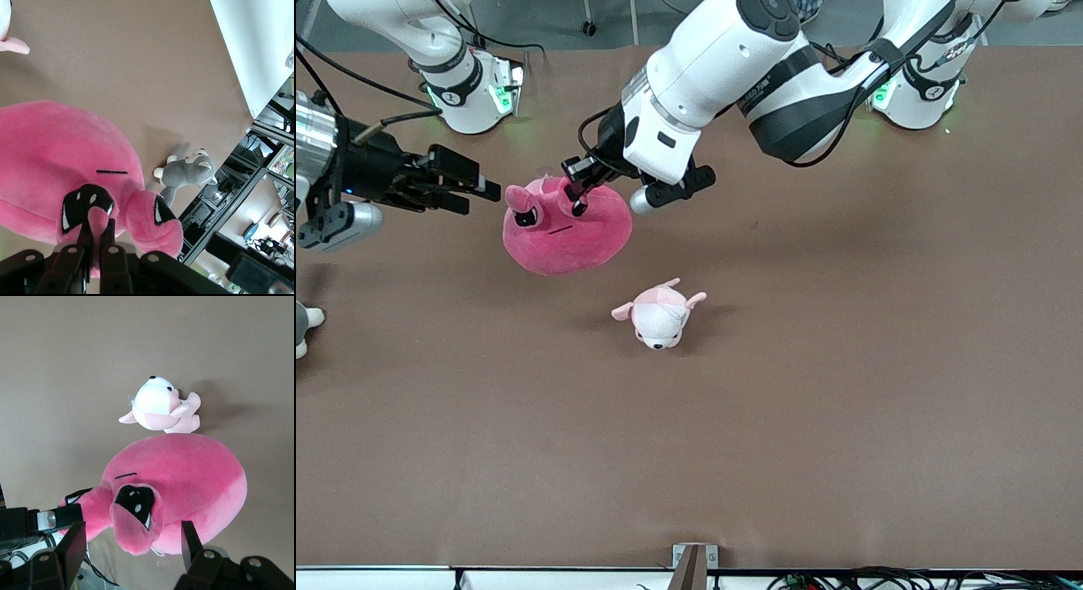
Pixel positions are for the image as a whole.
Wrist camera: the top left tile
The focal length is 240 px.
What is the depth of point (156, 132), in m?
0.790
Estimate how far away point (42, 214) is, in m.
0.185
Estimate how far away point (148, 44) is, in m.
0.610
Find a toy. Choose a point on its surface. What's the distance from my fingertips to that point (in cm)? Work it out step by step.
Where the fingertips would meet: at (98, 241), depth ~ 16.4 cm
Toy: at (37, 160), depth ~ 19.4 cm
Ahead = object depth - fingertip depth = 19.4 - 16.4 = 3.0 cm
Right of the fingertips ~ -5.1 cm
Down from the fingertips ~ -5.5 cm
Distance = sqrt(ahead**2 + right**2 + down**2) = sqrt(3.0**2 + (-5.1)**2 + (-5.5)**2) = 8.1 cm
